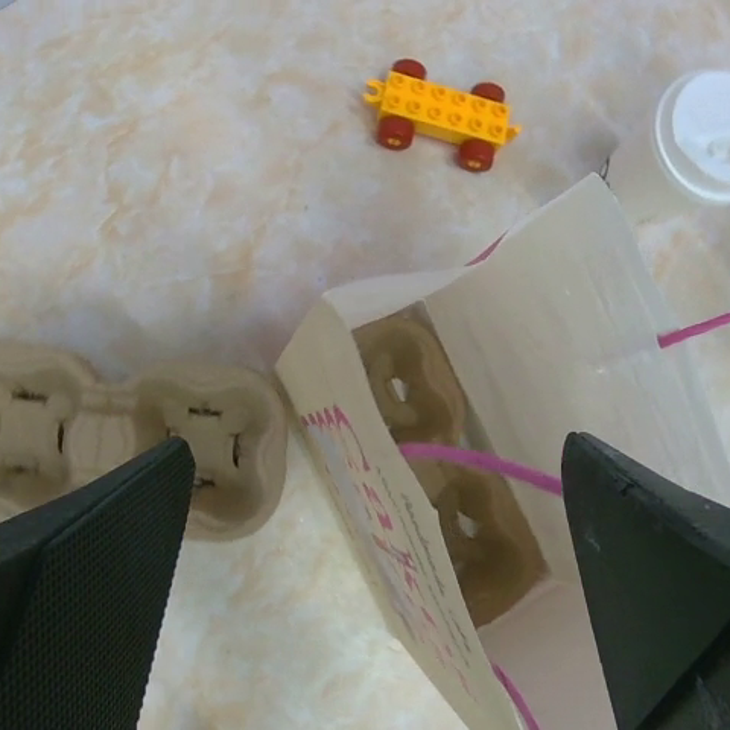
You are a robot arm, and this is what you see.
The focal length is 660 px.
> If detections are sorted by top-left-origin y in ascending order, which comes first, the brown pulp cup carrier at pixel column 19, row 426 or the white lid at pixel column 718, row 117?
the white lid
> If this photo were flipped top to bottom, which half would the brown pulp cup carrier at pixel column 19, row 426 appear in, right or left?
left
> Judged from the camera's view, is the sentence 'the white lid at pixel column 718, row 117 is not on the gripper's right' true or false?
false
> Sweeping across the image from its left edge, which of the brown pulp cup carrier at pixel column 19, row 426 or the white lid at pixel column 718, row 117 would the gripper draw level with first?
the brown pulp cup carrier
